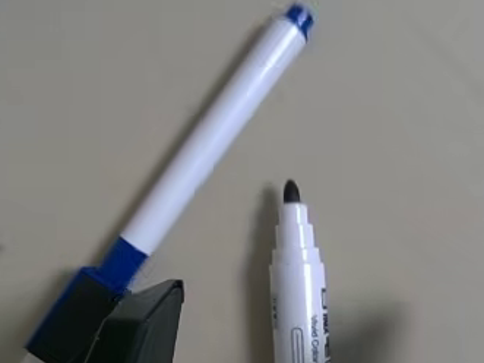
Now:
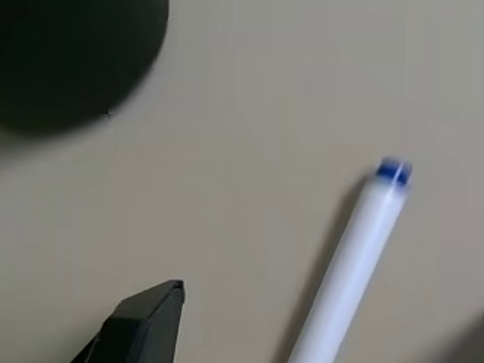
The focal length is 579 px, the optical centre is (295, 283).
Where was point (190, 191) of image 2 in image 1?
[110, 4]
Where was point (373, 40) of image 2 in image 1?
out of view
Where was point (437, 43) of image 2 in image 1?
out of view
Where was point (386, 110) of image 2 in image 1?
out of view
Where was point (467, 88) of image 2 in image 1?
out of view
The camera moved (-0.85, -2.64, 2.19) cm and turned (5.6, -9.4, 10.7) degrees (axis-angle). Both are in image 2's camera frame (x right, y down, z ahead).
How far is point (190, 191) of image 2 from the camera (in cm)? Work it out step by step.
Same point in image 1: (110, 4)
Lens distortion: small
Without the rotation = (110, 4) rotated by (-5.6, 9.4, -10.7) degrees = (176, 108)
Shift in y = 108 - 191 = -83 px
Pixels from centre = 108 - 283 = -175 px
Depth = (focal length * move down - pixels from centre * move ahead) / shift = (579 * (-2.64) - (-175) * 2.19) / (-83) = (-1528.56 - (-383.25)) / (-83) = -1145.31 / (-83) = 13.8 cm
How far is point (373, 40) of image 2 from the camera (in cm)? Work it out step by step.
Same point in image 1: out of view, so can't triangulate
Estimated depth: about 12.9 cm
